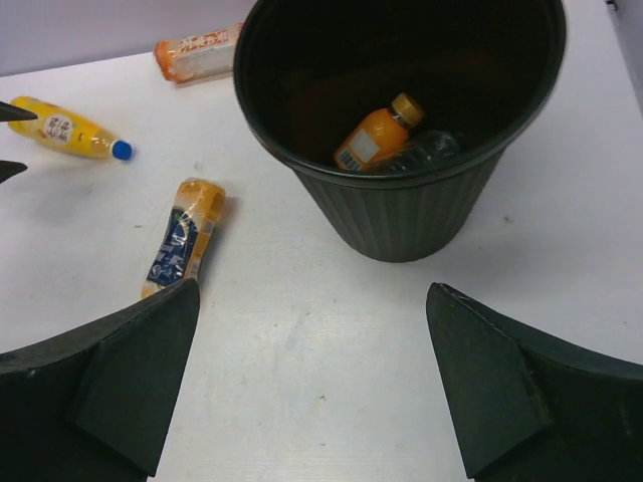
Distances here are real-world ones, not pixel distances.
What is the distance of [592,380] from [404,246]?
0.36 meters

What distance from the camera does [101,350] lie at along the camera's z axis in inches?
3.25

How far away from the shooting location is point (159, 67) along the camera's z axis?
2.315 ft

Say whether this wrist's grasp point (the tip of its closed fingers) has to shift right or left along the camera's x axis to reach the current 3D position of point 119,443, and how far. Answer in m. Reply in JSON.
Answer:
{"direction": "left", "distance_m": 0.043}

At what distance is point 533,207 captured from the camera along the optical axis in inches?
19.10

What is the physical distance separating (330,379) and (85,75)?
709 mm

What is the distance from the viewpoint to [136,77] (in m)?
0.71

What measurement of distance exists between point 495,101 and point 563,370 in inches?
14.46

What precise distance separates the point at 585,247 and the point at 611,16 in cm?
35.7

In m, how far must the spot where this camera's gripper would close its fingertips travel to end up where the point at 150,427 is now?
0.07

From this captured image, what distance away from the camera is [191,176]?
60.9cm

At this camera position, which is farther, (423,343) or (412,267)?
(412,267)

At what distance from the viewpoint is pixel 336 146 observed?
0.51m

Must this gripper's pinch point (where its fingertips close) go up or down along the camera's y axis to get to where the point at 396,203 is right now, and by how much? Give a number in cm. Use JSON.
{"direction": "up", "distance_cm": 4.6}

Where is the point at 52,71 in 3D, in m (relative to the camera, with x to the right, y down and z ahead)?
(-0.518, -0.326, 0.760)

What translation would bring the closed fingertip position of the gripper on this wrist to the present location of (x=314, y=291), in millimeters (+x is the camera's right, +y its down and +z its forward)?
(-3, 48, 358)

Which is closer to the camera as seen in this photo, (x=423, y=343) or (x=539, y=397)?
(x=539, y=397)

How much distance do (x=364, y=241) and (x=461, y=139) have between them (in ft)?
0.58

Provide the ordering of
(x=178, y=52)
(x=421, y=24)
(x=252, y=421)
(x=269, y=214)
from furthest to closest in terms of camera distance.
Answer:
(x=178, y=52) > (x=269, y=214) > (x=252, y=421) > (x=421, y=24)

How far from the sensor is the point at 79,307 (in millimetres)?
571

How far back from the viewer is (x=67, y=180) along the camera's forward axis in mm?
659

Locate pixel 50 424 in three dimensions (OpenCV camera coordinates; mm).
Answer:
(-46, 32, 67)

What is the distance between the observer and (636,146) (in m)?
0.49

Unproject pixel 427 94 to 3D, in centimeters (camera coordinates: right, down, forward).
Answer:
(12.7, -17.0, 46.1)

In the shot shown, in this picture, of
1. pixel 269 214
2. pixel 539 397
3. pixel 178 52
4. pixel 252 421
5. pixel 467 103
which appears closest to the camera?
pixel 539 397

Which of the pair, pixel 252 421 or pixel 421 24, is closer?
pixel 421 24

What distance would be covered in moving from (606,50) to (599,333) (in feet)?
1.28
